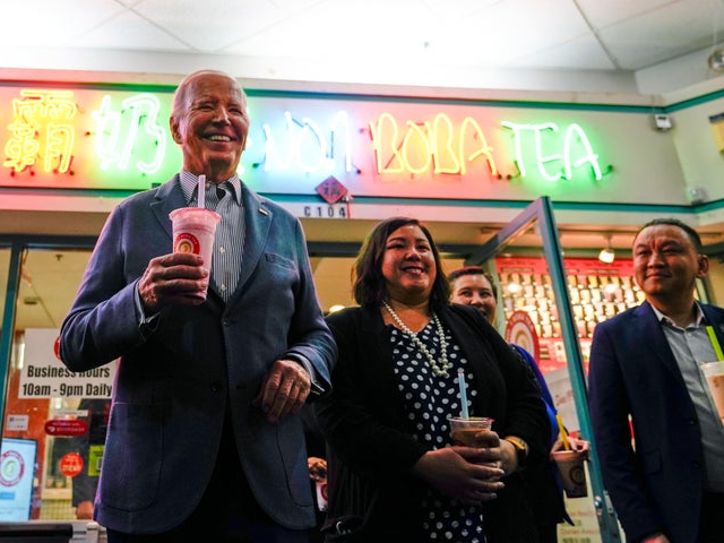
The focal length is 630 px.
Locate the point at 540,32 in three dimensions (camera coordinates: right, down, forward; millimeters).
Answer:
(1479, -1986, 5262)

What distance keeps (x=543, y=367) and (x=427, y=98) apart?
7.26 feet

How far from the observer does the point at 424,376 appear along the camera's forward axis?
1.88 meters

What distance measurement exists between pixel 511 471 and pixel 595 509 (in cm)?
194

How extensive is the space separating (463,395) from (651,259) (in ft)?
4.12

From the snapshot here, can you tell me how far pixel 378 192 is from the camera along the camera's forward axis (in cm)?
459

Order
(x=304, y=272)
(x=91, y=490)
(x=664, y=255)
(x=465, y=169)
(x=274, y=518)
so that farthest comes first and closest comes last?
(x=465, y=169) > (x=91, y=490) > (x=664, y=255) > (x=304, y=272) > (x=274, y=518)

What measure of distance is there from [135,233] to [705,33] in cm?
562

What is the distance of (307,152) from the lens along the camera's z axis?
4594mm

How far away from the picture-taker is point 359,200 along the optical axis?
4535 mm

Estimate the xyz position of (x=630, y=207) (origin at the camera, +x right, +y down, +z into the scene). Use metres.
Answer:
(2.08, -0.49, 4.91)

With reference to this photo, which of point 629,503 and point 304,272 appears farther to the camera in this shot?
point 629,503

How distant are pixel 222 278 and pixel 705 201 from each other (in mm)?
4656

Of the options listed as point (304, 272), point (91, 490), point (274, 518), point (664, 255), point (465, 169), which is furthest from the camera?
point (465, 169)

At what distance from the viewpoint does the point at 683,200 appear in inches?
196

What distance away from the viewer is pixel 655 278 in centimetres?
247

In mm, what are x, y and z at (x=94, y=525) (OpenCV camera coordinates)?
(-1551, 1472, 3648)

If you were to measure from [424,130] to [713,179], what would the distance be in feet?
7.48

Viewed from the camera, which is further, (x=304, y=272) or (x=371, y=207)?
(x=371, y=207)

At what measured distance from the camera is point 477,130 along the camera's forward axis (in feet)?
16.1

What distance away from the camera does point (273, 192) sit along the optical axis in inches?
176

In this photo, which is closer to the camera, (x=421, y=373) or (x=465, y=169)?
(x=421, y=373)

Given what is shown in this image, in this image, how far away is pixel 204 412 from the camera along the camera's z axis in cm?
124
